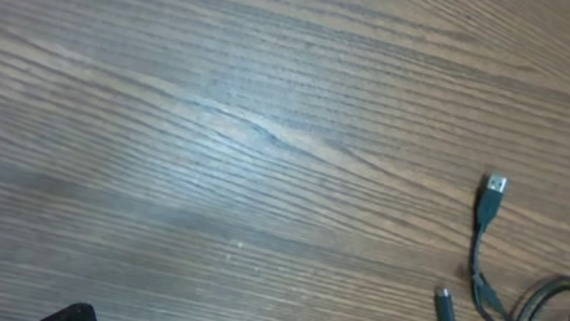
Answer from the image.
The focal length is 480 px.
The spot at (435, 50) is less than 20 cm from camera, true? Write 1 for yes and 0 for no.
0

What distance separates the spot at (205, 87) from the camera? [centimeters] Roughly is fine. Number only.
31

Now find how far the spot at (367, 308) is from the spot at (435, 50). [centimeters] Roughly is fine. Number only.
20

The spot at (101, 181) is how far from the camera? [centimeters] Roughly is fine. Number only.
29

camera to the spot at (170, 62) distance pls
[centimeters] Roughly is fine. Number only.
30

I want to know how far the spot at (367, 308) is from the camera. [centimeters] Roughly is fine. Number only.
34

